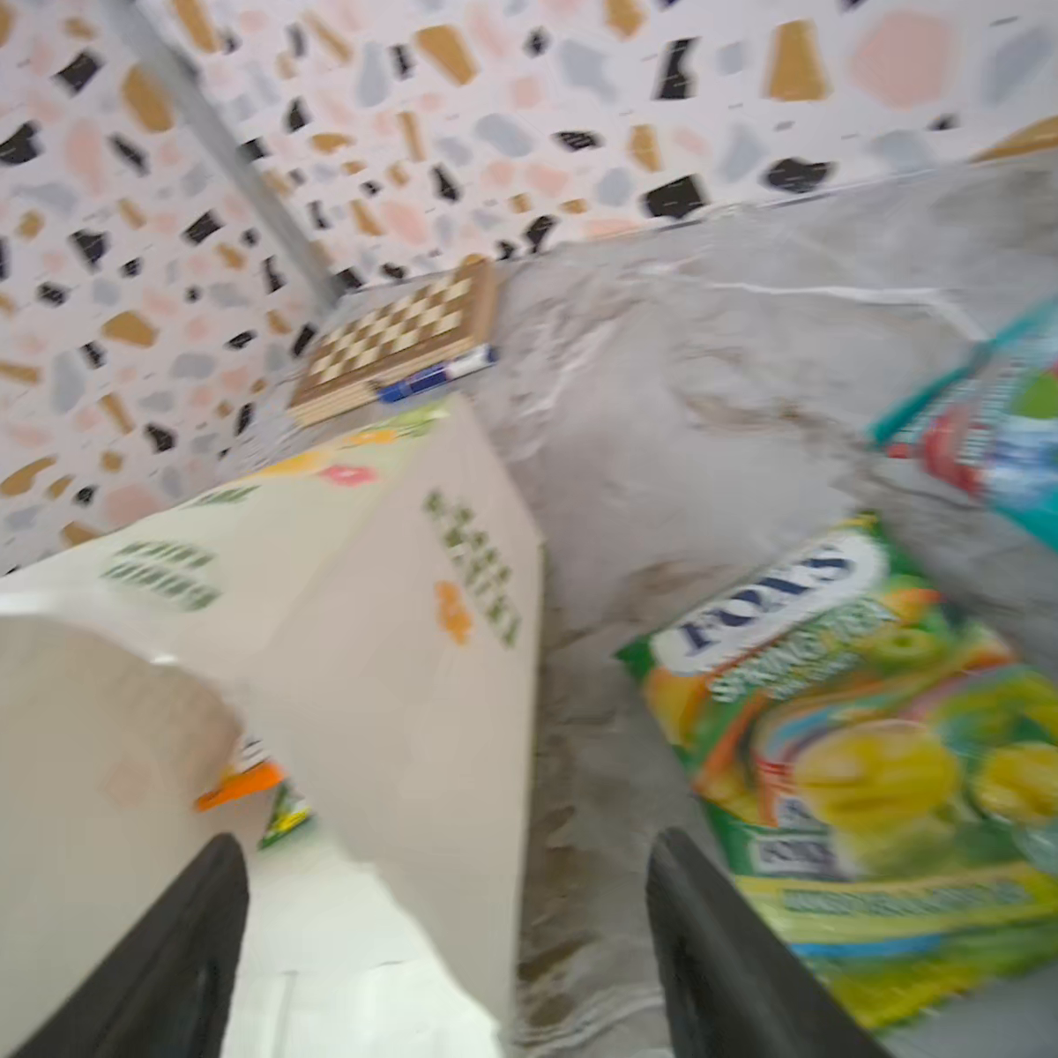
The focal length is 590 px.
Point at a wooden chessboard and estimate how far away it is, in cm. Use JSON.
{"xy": [434, 321], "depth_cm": 59.5}
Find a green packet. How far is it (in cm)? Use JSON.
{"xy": [945, 828], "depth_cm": 19.9}
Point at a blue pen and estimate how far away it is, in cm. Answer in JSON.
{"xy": [480, 358], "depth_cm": 53.8}
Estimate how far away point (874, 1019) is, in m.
0.181
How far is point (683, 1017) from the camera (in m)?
0.082
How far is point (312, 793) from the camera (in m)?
0.136
